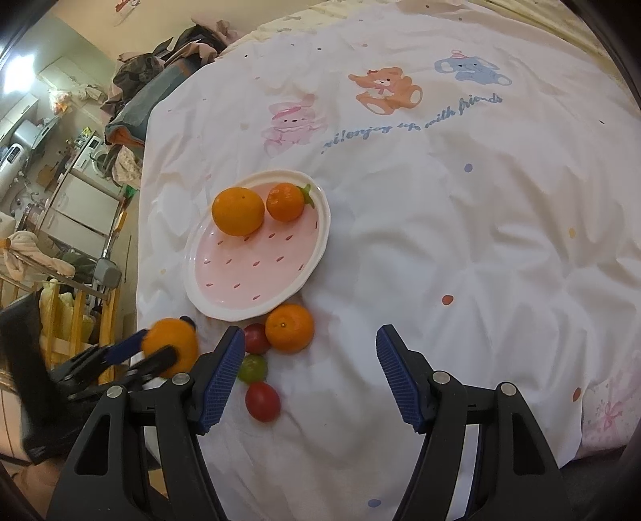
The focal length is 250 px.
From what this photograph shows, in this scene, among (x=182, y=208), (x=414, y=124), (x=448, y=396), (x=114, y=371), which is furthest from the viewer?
(x=114, y=371)

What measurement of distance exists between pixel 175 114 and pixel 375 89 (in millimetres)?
470

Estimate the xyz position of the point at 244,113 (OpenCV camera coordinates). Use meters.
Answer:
(-0.133, -0.306, 0.413)

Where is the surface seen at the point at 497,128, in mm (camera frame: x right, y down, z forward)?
(211, -156, 185)

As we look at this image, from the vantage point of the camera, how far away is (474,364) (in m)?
0.14

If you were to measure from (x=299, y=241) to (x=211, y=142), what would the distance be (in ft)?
1.04

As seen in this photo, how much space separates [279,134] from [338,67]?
0.653 ft

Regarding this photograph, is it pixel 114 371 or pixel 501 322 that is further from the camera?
pixel 114 371

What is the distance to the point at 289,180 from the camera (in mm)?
295

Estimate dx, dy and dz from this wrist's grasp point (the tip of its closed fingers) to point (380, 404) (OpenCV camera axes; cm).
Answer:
(5.0, 6.3, 2.6)

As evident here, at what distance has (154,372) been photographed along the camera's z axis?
152mm

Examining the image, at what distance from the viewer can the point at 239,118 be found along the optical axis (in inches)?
16.27

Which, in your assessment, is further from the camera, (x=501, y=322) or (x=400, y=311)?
(x=400, y=311)

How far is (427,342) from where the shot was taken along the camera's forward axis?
16.8cm

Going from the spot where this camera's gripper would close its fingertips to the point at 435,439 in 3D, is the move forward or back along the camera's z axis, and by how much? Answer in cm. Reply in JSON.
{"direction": "back", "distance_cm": 8.1}

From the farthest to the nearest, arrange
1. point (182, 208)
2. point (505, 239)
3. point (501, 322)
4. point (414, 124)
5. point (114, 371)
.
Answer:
point (114, 371), point (182, 208), point (414, 124), point (505, 239), point (501, 322)

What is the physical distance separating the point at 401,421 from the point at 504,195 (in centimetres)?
21.5

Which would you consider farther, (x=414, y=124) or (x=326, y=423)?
(x=414, y=124)

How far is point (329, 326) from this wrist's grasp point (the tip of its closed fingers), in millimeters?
88

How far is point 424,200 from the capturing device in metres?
0.21

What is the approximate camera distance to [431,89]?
0.25m

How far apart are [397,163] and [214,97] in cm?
54.3

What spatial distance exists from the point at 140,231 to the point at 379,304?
497 millimetres

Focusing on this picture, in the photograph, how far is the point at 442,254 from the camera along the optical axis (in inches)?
7.62

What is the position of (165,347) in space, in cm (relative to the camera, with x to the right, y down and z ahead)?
(-12.1, 6.7, 17.2)

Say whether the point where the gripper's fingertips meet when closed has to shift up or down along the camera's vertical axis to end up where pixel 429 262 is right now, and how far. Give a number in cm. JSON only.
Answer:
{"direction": "up", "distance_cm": 4.0}

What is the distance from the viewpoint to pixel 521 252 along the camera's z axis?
6.19 inches
